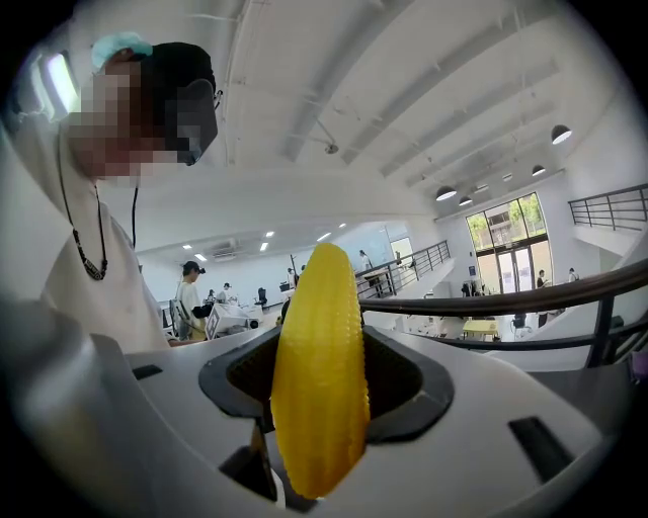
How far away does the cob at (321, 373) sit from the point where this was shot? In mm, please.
65 millimeters
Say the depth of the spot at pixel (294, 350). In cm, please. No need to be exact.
7 centimeters
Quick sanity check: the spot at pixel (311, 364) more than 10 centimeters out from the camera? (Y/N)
N
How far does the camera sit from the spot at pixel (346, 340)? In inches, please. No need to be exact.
3 inches
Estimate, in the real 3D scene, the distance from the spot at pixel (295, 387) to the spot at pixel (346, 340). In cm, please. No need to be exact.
4 centimeters
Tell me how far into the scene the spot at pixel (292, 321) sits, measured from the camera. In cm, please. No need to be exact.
8 centimeters
